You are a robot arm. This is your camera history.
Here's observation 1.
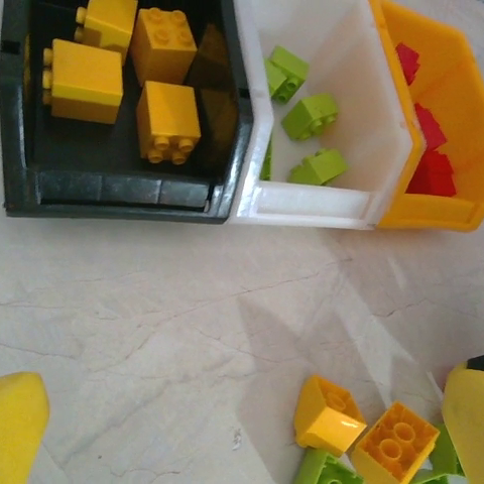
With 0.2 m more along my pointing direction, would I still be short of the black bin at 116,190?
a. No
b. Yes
a.
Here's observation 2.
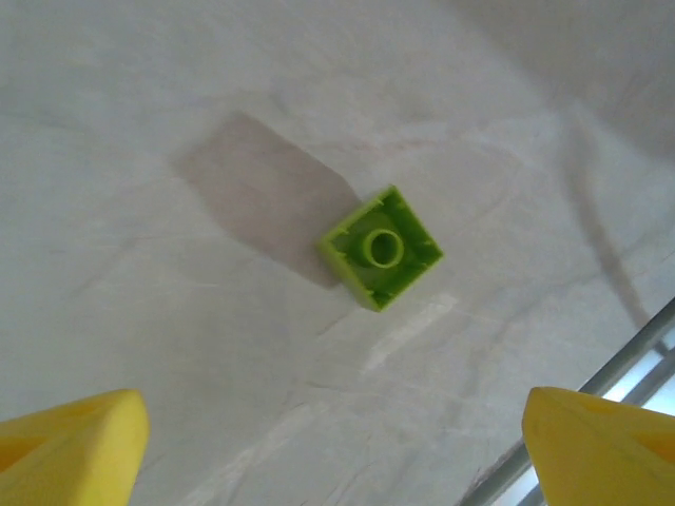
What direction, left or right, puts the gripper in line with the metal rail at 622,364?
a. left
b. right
b.
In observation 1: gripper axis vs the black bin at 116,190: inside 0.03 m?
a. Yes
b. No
b.
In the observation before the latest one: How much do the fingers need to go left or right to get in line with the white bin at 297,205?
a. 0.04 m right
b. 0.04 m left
a.
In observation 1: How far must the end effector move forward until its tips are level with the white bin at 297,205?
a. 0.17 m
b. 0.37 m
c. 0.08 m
a.
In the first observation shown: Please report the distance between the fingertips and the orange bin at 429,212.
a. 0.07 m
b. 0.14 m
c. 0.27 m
c.
